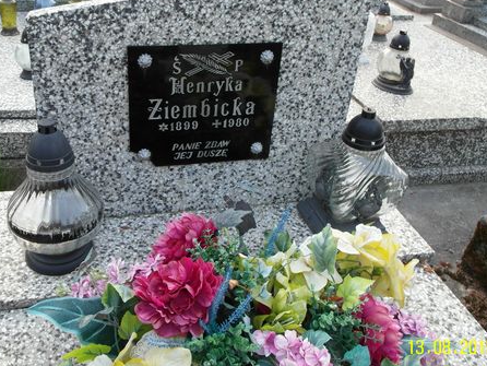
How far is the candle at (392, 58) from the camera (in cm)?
218.9
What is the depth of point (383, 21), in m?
3.04
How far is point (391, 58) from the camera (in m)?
2.12
